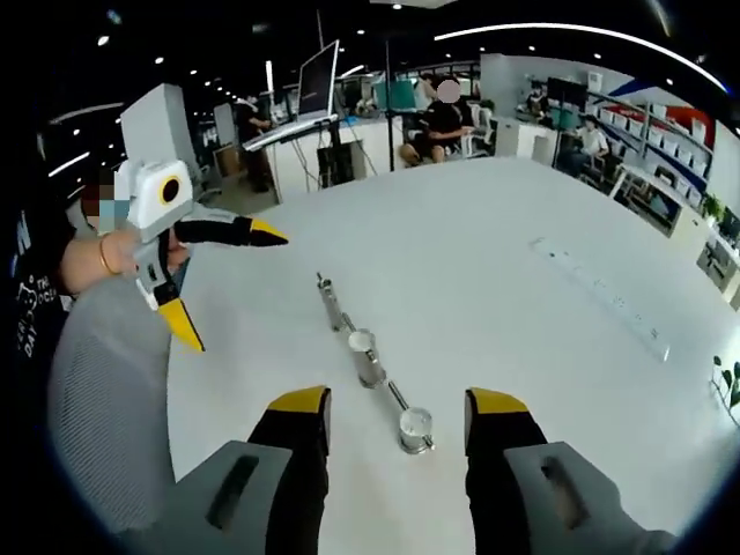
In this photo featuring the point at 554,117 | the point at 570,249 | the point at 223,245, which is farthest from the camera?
the point at 554,117

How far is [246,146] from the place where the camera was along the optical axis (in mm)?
510

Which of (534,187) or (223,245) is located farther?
(534,187)

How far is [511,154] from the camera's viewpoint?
2767 millimetres

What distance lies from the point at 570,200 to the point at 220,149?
4.74m

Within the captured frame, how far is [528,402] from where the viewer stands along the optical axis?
18.0 centimetres

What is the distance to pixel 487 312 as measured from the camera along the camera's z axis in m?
0.27

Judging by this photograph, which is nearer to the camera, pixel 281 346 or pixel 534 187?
pixel 281 346

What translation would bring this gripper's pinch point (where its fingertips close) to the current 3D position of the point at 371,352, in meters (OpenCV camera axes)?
(-0.014, -0.011, 0.048)

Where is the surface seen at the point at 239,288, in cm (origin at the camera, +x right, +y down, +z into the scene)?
(-22.3, 1.0, 33.0)

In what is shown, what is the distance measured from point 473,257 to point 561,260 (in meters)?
0.16

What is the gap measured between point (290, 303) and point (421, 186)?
415 mm

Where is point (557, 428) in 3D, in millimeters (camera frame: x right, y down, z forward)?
(159, 135, 154)

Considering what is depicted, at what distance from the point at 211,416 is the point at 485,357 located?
0.30m

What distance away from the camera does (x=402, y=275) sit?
324 millimetres

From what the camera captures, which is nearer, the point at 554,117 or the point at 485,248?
the point at 485,248

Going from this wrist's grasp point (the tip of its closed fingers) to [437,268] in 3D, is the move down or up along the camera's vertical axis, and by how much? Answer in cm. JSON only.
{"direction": "up", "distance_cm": 8.0}

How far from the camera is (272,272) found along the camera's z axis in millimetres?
353

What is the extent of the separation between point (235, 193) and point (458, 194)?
3.56 metres

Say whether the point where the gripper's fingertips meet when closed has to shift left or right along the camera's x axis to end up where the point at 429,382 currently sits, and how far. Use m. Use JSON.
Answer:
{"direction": "right", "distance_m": 0.037}

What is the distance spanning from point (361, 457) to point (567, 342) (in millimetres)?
247

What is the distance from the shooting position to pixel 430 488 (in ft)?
0.46

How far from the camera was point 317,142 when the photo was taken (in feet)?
5.52

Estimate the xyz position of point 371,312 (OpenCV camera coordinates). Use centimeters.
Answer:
(-1.5, 3.5, 28.1)

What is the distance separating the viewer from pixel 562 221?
41.8cm

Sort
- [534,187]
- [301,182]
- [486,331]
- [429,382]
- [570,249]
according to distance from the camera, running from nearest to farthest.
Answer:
[429,382] < [486,331] < [570,249] < [534,187] < [301,182]

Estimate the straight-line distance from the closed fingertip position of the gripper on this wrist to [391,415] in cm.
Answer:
8.6
